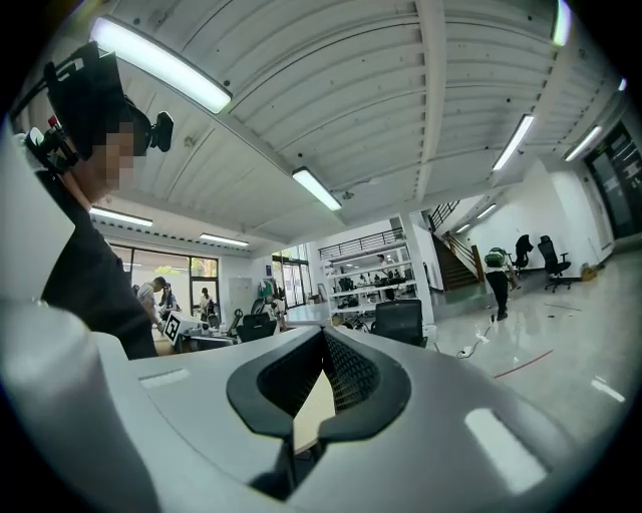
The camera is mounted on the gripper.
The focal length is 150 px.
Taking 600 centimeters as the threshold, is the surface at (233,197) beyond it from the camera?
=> nope
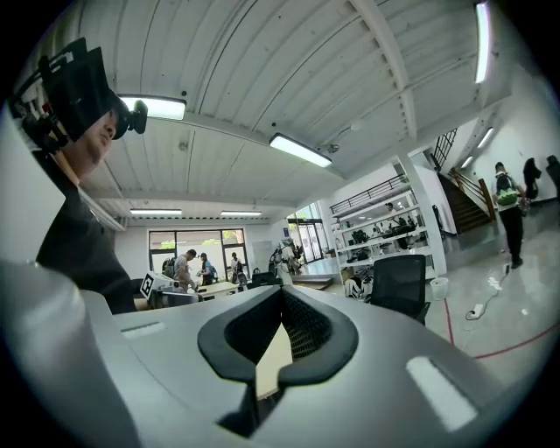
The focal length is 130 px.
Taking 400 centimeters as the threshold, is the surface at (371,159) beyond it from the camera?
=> nope
